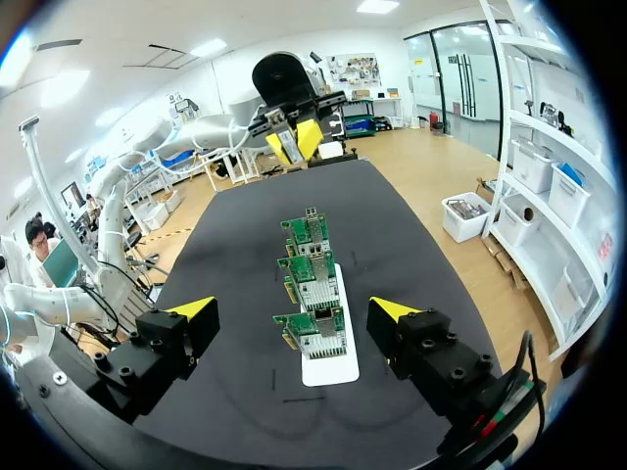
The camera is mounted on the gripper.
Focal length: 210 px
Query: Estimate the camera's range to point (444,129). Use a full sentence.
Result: The distance from the camera to point (444,129) comes out to 3065 mm.
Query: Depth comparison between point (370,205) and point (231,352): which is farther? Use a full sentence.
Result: Given point (370,205) and point (231,352), the farther one from the lens is point (370,205).
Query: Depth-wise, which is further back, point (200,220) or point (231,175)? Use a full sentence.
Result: Of point (200,220) and point (231,175), the more distant from the viewpoint is point (231,175).
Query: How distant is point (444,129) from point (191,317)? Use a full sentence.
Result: The actual distance between point (191,317) and point (444,129) is close to 4639 mm.
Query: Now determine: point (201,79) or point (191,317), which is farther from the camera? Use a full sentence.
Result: Out of point (201,79) and point (191,317), the one further from the camera is point (201,79).
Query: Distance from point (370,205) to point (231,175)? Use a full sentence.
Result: The straight-line distance between point (231,175) and point (370,205) is 2656 mm.
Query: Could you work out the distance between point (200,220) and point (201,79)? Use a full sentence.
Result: Point (200,220) and point (201,79) are 3995 mm apart.
